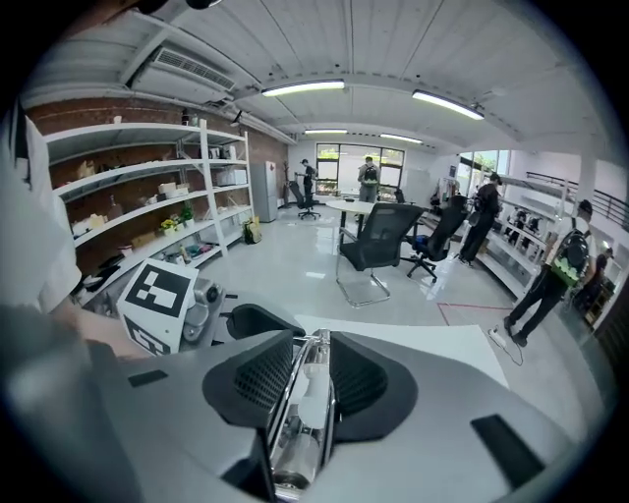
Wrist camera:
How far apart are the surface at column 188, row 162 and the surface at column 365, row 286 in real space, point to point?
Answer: 2.67 m
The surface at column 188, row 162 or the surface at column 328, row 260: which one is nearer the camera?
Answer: the surface at column 188, row 162
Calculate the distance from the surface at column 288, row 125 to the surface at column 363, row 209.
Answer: 3.54 m
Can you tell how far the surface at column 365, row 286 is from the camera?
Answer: 1.81 m
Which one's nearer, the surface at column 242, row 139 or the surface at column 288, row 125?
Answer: the surface at column 242, row 139
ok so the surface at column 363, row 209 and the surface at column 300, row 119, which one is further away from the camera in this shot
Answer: the surface at column 300, row 119
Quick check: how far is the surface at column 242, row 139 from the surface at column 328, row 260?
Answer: 2.55 m
